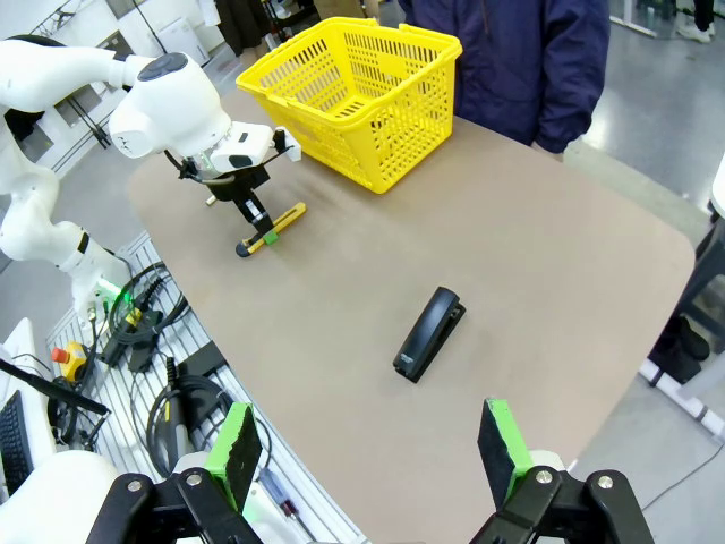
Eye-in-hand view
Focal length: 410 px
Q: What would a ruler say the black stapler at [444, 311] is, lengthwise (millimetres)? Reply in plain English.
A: That's around 116 mm.
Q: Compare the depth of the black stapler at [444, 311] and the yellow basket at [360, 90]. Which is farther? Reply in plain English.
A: The yellow basket is more distant.
